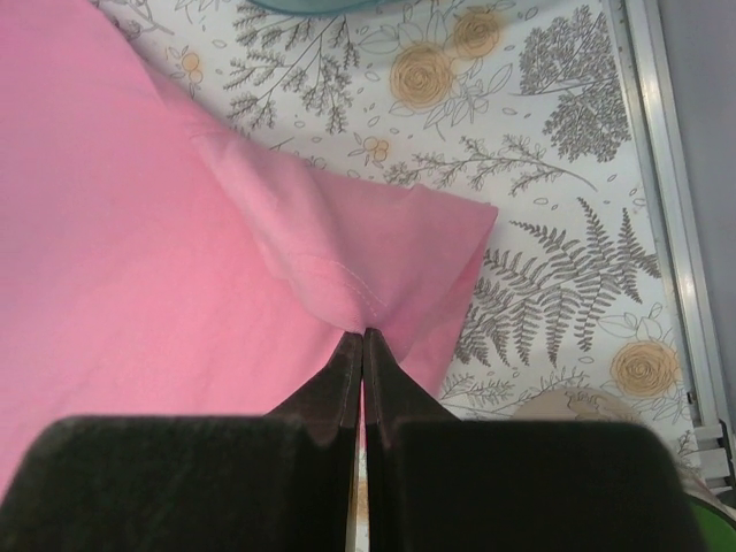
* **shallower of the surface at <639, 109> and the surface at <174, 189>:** the surface at <639, 109>
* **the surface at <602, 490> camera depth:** 31 millimetres
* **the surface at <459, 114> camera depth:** 284 millimetres
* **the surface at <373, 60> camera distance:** 287 millimetres
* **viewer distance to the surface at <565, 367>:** 301 millimetres
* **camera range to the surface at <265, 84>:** 300 millimetres
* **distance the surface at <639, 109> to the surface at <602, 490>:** 309 millimetres
